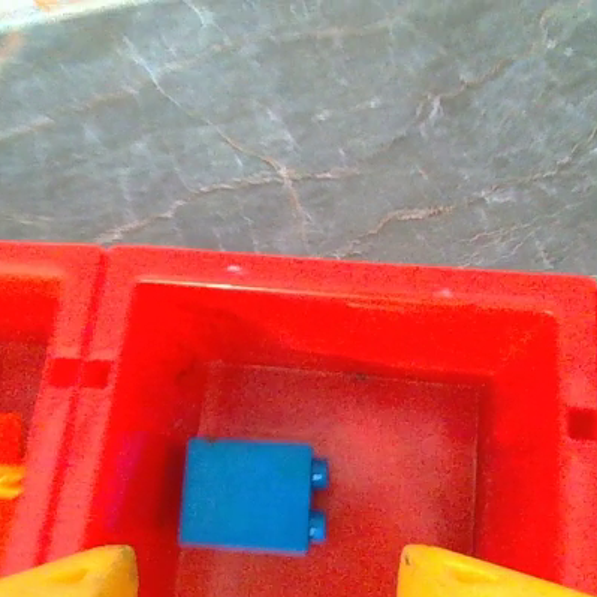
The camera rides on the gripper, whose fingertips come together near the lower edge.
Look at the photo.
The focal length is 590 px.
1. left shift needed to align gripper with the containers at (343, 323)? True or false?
false
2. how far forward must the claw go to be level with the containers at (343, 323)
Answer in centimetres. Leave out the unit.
7.4
